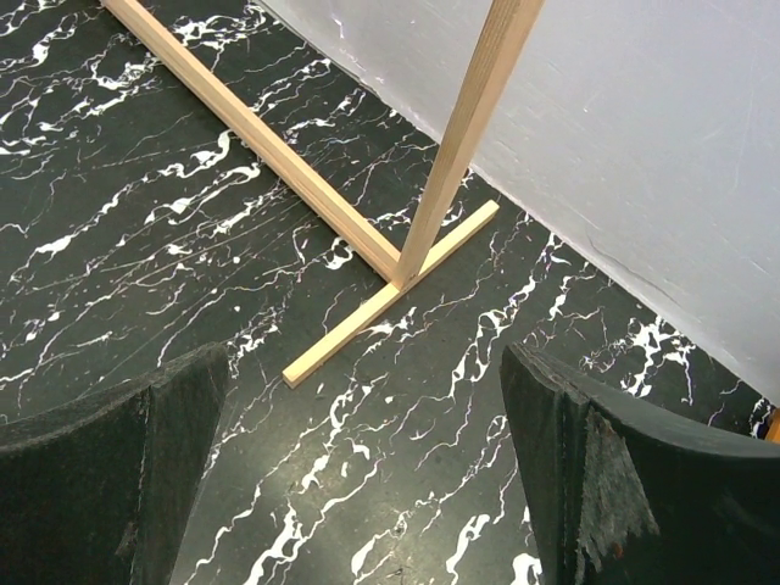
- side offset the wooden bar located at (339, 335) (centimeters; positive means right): -3.3
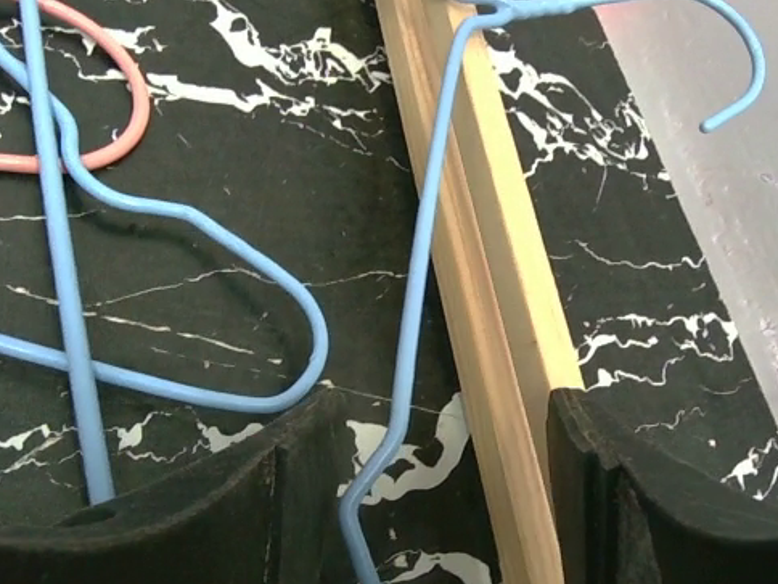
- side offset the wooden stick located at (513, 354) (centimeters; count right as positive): +1.7
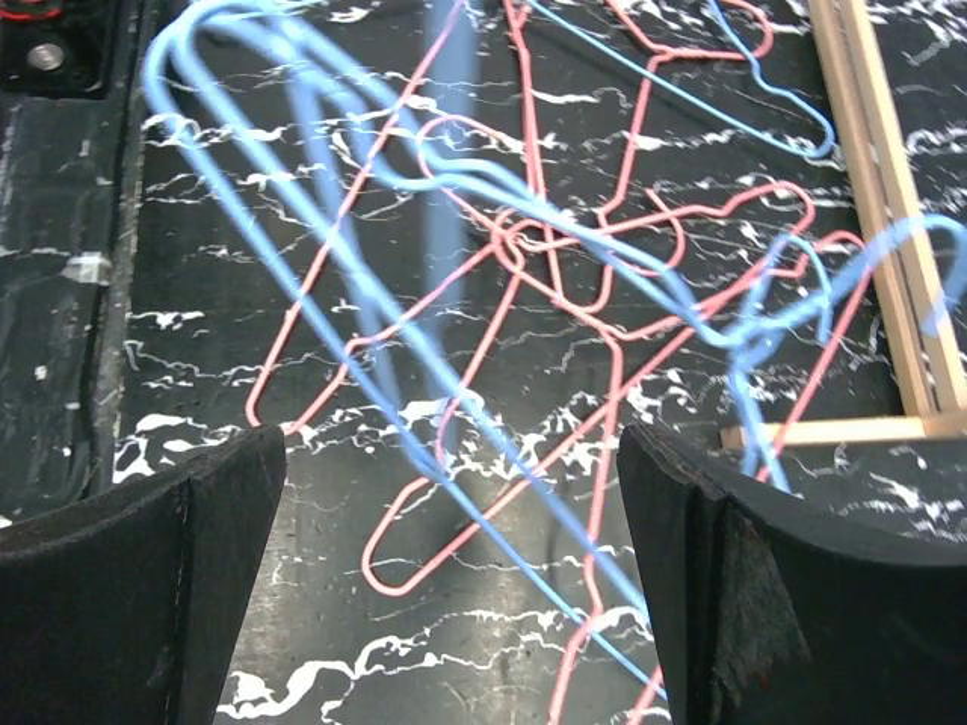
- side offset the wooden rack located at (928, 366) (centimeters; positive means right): +29.8
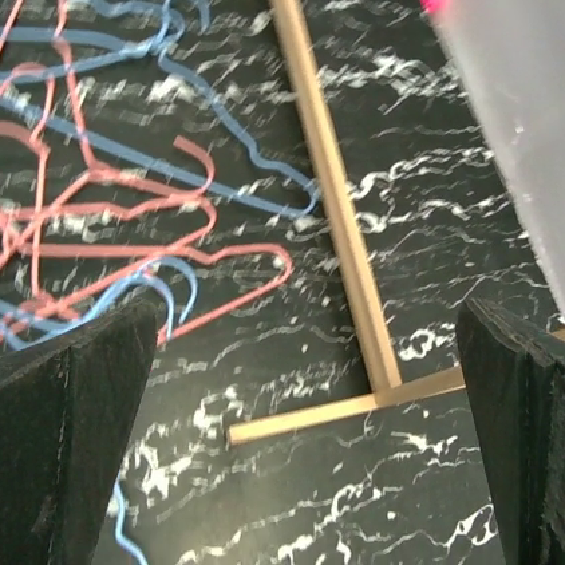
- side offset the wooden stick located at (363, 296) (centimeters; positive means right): +3.5
